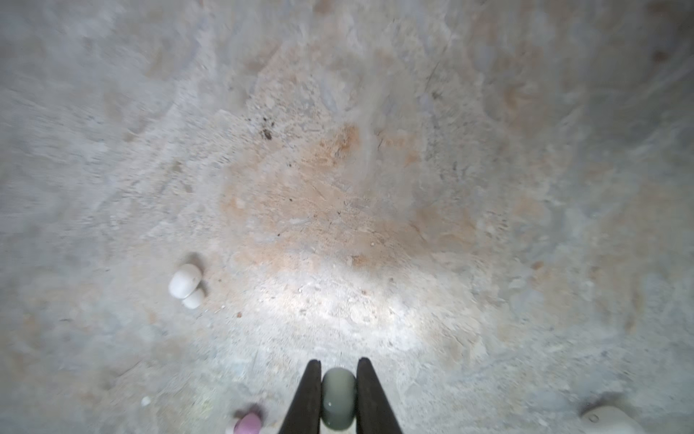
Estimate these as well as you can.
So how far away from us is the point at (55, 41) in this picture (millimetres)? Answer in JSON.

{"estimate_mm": 142}

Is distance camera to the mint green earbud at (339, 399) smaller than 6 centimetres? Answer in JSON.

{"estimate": false}

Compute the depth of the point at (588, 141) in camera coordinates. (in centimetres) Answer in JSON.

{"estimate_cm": 11.3}

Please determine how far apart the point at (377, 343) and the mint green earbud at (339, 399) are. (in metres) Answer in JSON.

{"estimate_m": 0.075}

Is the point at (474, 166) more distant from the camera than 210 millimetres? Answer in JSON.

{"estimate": false}

